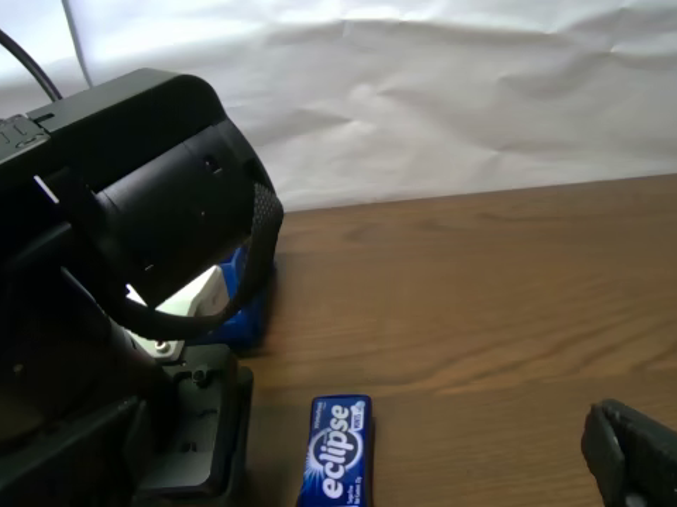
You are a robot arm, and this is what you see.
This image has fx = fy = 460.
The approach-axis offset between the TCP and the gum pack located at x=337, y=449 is 4 inches.
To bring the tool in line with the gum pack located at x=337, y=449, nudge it left.
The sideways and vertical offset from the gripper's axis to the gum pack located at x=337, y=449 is 1 inch left and 6 inches down.
